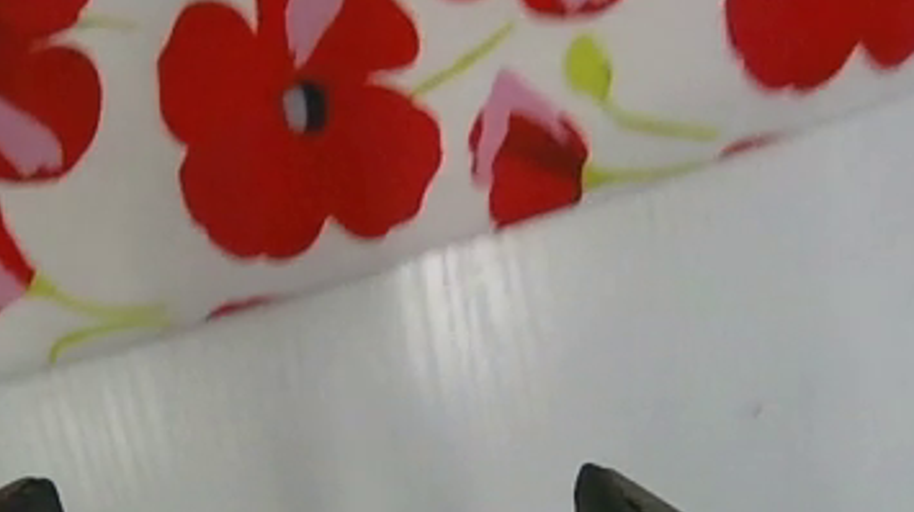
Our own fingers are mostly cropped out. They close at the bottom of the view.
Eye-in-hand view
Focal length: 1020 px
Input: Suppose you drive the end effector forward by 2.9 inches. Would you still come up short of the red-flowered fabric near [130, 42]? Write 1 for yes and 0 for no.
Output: 1
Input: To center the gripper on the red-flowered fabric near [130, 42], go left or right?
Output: left
